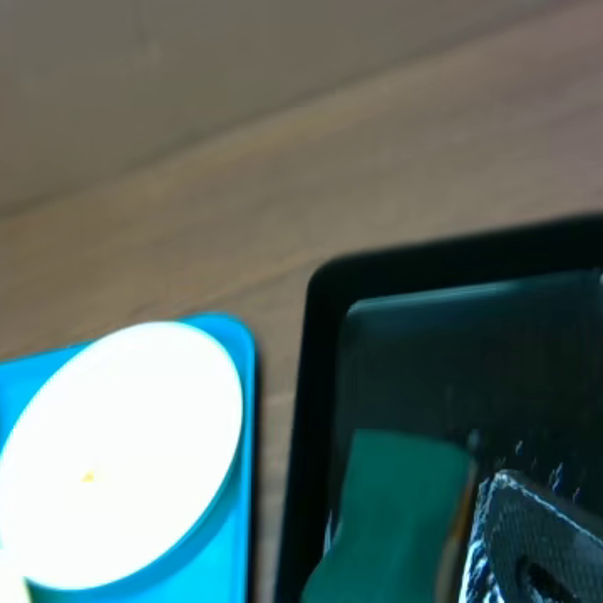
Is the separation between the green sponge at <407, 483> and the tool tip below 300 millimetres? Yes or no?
Yes.
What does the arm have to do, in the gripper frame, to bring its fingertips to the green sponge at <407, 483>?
85 millimetres to the right, then 112 millimetres down, then 123 millimetres forward.
